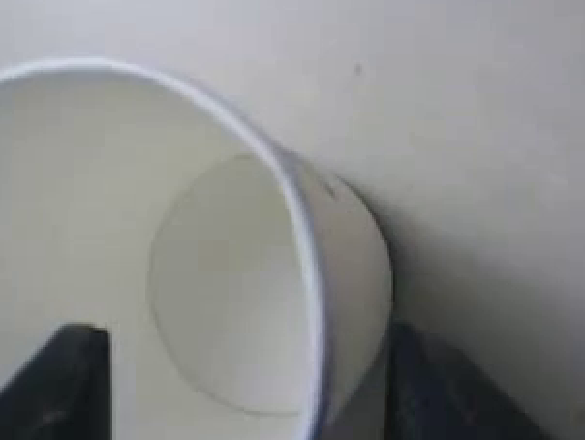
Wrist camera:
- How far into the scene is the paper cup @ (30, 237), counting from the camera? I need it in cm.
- 16.3 cm
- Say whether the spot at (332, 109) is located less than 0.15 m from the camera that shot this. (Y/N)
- N
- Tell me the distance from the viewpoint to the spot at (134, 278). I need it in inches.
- 8.2 in
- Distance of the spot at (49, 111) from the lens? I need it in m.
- 0.137 m
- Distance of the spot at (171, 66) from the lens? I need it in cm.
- 21.2 cm
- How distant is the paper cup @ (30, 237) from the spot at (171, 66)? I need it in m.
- 0.065 m
